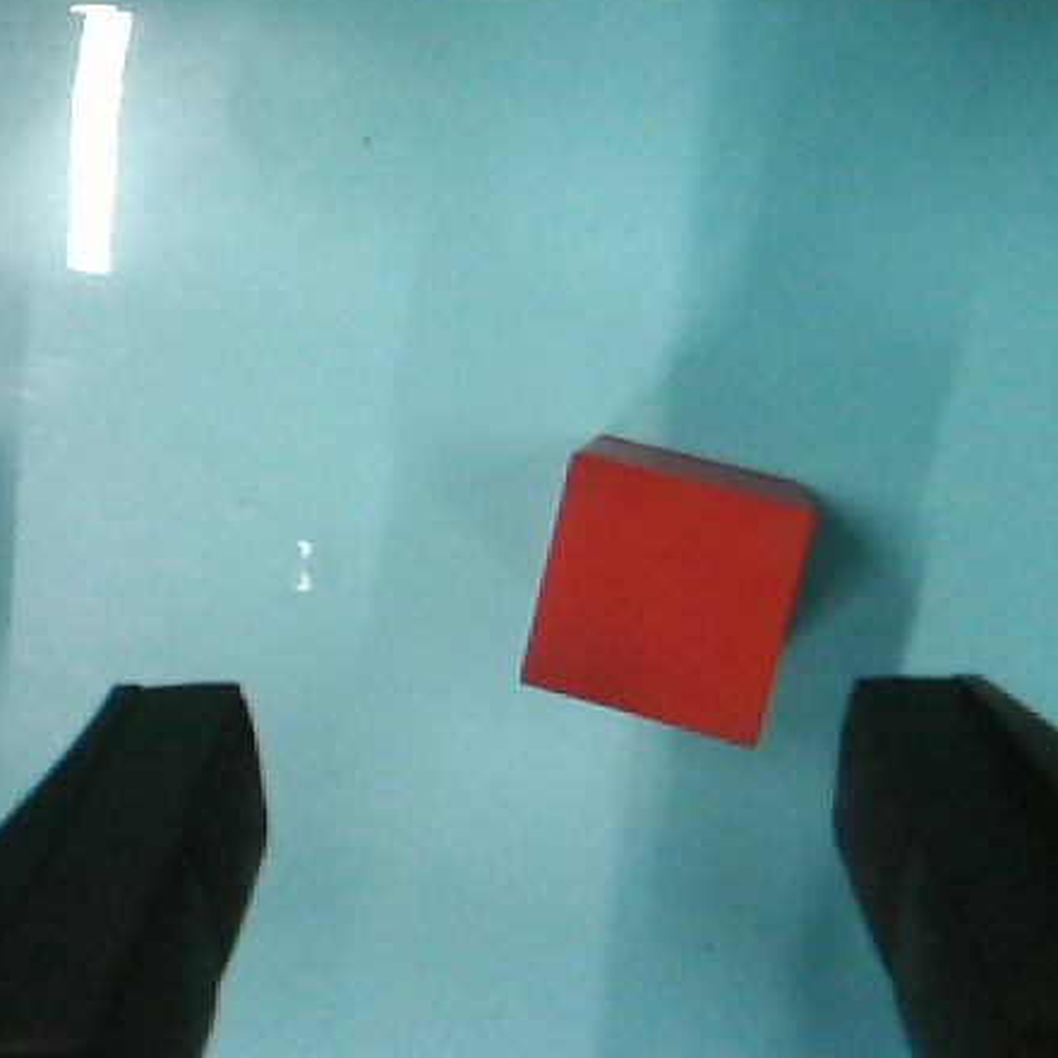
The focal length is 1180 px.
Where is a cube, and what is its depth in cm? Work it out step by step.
Pixel: (675, 564)
Endpoints: (548, 557), (787, 617)
Size in the image = √((787 - 548)² + (617 - 557)²) = 246 px
Physical size ≈ 3.4 cm
Depth = focal length × physical size / size in the image = 1180 × 3.4 / 246 = 16.3 cm
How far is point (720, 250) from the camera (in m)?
0.20
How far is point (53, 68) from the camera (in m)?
0.21
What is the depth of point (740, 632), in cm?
16.6
